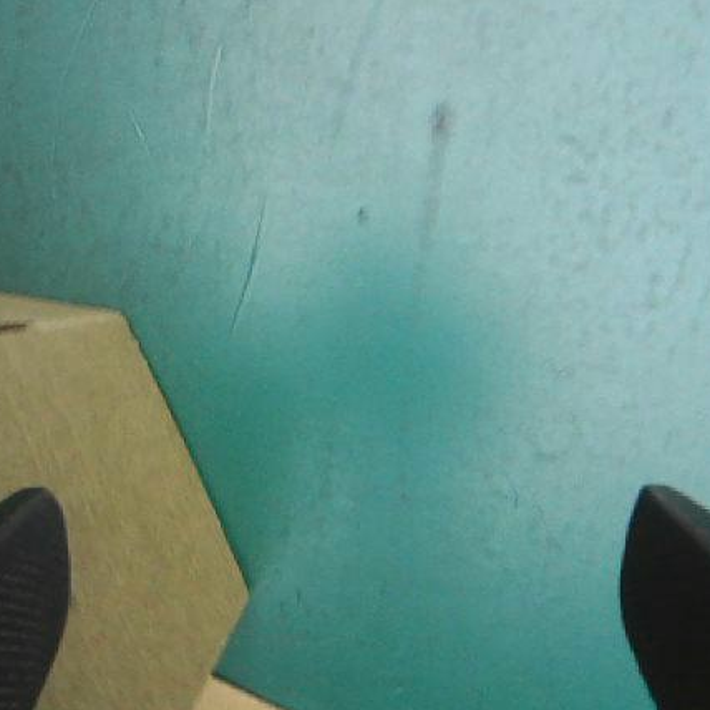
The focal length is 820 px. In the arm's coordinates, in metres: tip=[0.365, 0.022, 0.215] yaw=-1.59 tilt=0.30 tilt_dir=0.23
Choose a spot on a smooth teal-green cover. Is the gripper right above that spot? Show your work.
Smooth teal-green cover: pixel (475, 252)
Going straight down, the gripper lands at: (367, 399)
Error right in the image ≈ 0.033 m
Error up in the image ≈ 0.047 m
Image right, in the arm's axes = (cos(yaw), sin(yaw)) = (cos(-1.59), sin(-1.59)) = (-0.019, -1.000)
Image up, in the arm's axes = (-sin(yaw), cos(yaw)) = (1.000, -0.019)
Move = error right × image right + error up × image up = 0.033 × (-0.019, -1.000) + 0.047 × (1.000, -0.019) = (0.046, -0.034) m
New position = tip + move = (0.365, 0.022) + (0.046, -0.034) = (0.411, -0.012) m
Distance to move = √(0.046² + (-0.034)²) = 0.057 m
Lined up (within 0.02 m)? 0.057 ≥ 0.02, so no
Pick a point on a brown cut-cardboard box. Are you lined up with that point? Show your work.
Brown cut-cardboard box: pixel (19, 369)
Going straight down, the gripper lands at: (367, 399)
Error right in the image ≈ -0.076 m
Error up in the image ≈ 0.018 m
Image right, in the arm's axes = (cos(yaw), sin(yaw)) = (cos(-1.59), sin(-1.59)) = (-0.019, -1.000)
Image up, in the arm's axes = (-sin(yaw), cos(yaw)) = (1.000, -0.019)
Move = error right × image right + error up × image up = -0.076 × (-0.019, -1.000) + 0.018 × (1.000, -0.019) = (0.019, 0.076) m
New position = tip + move = (0.365, 0.022) + (0.019, 0.076) = (0.384, 0.098) m
Distance to move = √(0.019² + 0.076²) = 0.078 m
Lined up (within 0.02 m)? 0.078 ≥ 0.02, so no
